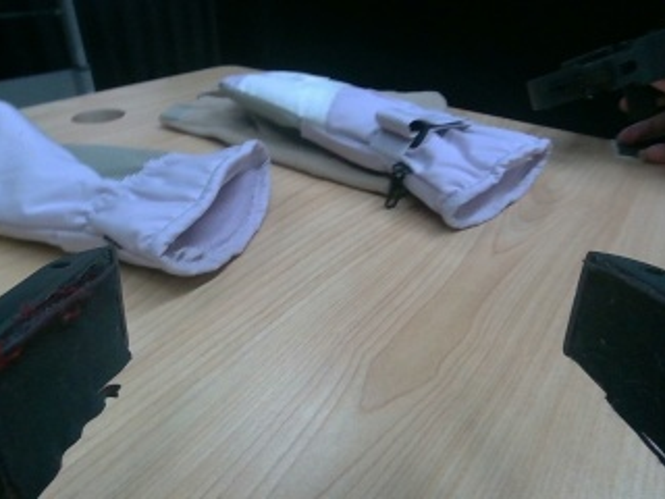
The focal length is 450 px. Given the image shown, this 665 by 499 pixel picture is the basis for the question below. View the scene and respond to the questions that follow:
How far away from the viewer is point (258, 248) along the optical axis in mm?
239

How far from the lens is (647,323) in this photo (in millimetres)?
75

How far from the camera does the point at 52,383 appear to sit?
65mm

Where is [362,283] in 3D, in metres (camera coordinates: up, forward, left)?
(-0.016, 0.216, -0.014)

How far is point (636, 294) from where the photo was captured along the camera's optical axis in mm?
77

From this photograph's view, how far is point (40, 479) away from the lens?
63mm

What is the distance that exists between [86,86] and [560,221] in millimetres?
966

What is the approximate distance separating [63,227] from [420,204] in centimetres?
20.2

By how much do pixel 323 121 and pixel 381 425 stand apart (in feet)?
0.69

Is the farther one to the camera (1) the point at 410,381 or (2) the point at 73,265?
(1) the point at 410,381

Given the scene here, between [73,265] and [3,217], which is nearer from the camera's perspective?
[73,265]

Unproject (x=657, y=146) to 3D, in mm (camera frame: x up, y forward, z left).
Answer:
(78, 357, -246)

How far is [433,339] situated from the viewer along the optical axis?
18.8 centimetres

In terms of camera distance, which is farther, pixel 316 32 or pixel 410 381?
pixel 316 32

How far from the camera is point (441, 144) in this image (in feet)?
0.90

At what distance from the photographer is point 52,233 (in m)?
0.21

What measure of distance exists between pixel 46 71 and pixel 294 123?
2.710ft
